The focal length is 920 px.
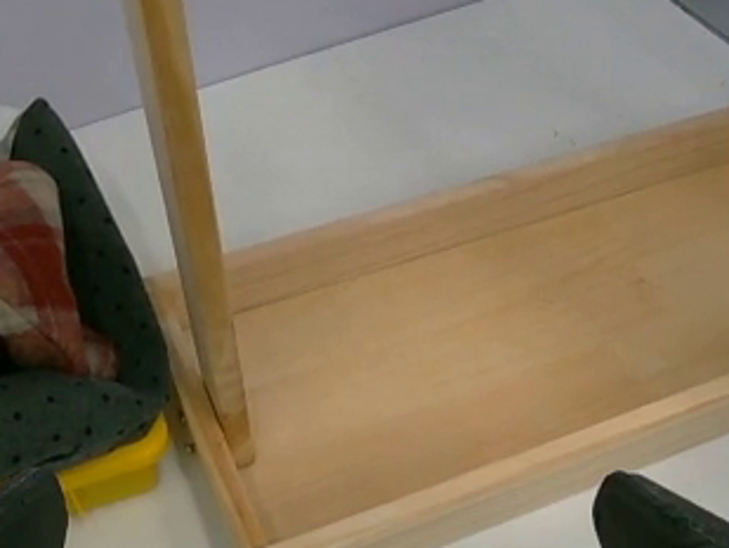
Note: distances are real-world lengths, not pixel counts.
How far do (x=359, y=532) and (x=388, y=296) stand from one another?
21.9 centimetres

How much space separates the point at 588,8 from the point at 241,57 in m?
0.35

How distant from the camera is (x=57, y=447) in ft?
1.48

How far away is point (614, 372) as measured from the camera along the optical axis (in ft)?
2.06

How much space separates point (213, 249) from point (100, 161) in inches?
14.94

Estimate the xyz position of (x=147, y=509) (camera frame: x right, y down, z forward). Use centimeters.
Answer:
(-13.4, 14.5, 55.4)

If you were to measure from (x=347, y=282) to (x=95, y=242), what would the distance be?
0.631ft

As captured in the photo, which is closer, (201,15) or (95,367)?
(95,367)

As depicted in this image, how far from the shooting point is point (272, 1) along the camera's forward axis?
0.83 meters

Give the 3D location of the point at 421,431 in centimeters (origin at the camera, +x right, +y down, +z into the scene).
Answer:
(3.6, 10.2, 59.1)

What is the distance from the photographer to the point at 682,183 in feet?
2.50

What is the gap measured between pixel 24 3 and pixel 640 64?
540 millimetres

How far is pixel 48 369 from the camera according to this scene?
477mm

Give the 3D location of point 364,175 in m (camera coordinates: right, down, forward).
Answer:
(0.000, -0.078, 0.769)

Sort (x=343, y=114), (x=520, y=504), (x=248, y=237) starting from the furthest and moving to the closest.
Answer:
(x=343, y=114)
(x=248, y=237)
(x=520, y=504)

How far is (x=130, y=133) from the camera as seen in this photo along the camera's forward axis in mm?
805

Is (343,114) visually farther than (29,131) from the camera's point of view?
Yes

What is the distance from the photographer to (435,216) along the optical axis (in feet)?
2.23

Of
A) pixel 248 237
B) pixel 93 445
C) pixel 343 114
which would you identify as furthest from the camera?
pixel 343 114

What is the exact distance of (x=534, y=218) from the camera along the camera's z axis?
0.72 metres

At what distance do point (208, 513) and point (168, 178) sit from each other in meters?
0.24

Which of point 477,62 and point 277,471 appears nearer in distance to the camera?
point 277,471

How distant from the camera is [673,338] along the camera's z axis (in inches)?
25.52
